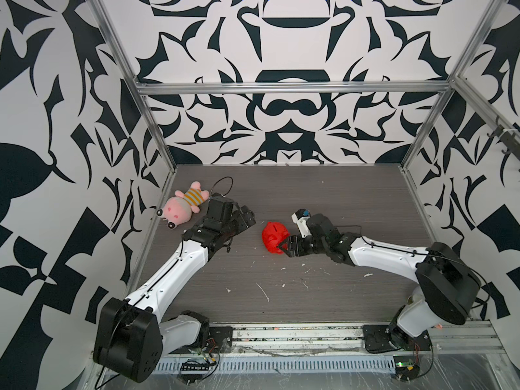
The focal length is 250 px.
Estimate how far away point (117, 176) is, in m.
0.866
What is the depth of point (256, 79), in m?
0.940
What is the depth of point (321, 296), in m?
0.838
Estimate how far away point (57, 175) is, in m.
0.624
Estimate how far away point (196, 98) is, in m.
0.995
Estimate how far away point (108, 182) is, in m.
0.822
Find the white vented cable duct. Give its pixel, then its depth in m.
(226, 364), 0.716 m
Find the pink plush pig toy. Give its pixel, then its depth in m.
(177, 210), 0.968 m
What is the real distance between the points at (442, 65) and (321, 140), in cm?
52.5
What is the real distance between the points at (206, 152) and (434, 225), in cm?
109.0
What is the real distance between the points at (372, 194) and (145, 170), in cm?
100.4
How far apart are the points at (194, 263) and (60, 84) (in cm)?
58.1
